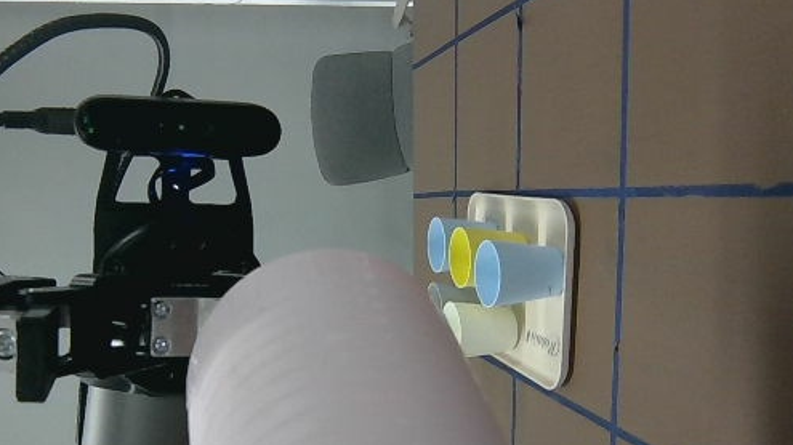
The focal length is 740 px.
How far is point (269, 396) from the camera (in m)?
0.13
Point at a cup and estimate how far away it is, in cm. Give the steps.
Location: (516, 272)
Edge pixels: (476, 273), (563, 273)
Size in pixels = 563 - 476 = 87 px
Real size ~ 9.6 cm
Distance = focal length * real size / size in pixels = 740 * 9.6 / 87 = 81.7 cm
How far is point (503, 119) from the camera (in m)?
1.00
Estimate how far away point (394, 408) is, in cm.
12.1
